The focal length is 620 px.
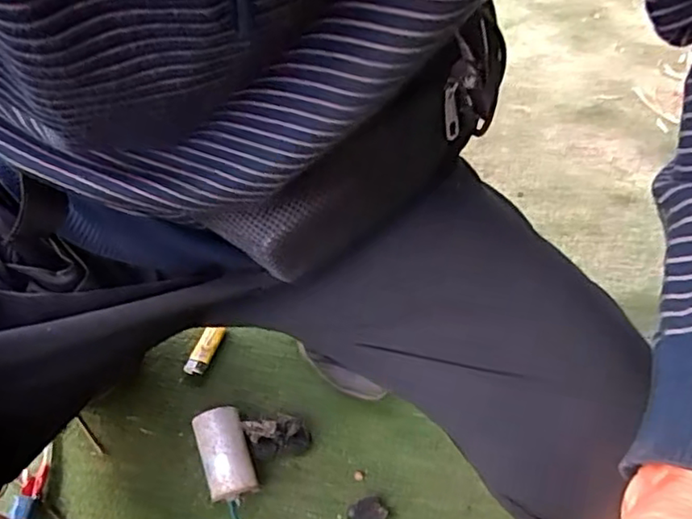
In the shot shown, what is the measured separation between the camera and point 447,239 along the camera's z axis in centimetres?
49.4

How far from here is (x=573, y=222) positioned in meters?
0.983

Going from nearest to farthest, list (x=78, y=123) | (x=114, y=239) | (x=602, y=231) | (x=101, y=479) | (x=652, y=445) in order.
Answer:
(x=652, y=445), (x=78, y=123), (x=114, y=239), (x=101, y=479), (x=602, y=231)

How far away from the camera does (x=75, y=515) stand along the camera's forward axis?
0.588 metres

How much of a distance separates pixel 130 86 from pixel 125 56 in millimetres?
15

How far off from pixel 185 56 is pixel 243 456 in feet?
1.466

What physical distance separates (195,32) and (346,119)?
0.087 m

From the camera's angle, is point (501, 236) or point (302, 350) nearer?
point (501, 236)

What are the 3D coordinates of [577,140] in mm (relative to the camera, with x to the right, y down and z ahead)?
(370, -185, 1091)

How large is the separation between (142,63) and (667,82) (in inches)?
47.16

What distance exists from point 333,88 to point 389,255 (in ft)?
0.653

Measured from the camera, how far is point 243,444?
617 mm

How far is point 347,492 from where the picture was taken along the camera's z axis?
65.0cm

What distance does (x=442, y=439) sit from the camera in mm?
689

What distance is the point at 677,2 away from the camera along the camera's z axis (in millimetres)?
328

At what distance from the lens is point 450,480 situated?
663mm

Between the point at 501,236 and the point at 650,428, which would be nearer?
the point at 650,428

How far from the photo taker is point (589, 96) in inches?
46.64

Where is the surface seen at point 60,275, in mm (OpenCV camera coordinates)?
(-202, 12, 416)

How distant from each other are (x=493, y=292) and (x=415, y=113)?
0.148 meters

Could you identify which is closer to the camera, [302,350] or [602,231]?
[302,350]

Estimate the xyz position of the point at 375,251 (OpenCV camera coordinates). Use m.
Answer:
(0.021, -0.004, 0.497)

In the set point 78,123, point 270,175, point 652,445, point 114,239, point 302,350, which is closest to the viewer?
point 652,445
